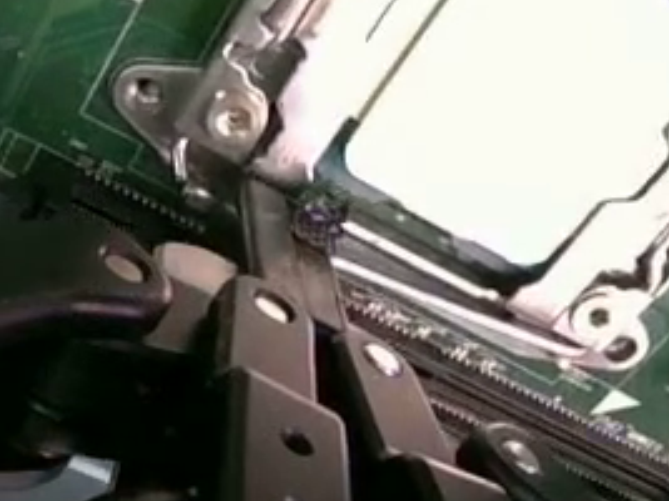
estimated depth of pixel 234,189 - 153 millimetres
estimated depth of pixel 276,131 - 146 millimetres
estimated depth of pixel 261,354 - 109 millimetres
